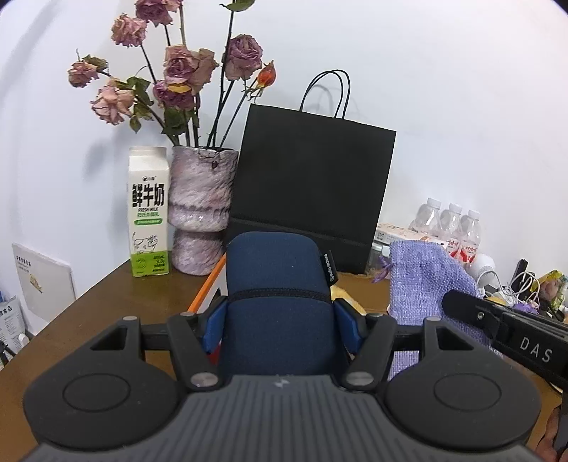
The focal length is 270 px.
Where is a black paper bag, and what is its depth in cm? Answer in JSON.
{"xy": [312, 188], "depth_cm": 43.2}
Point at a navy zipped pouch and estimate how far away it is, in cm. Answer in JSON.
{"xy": [277, 277], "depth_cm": 15.2}
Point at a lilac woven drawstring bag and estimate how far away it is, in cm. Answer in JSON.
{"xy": [422, 281], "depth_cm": 18.8}
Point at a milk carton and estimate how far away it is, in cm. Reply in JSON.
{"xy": [147, 213], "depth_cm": 41.3}
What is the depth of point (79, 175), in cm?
55.7
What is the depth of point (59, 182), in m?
0.565
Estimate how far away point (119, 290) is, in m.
0.384
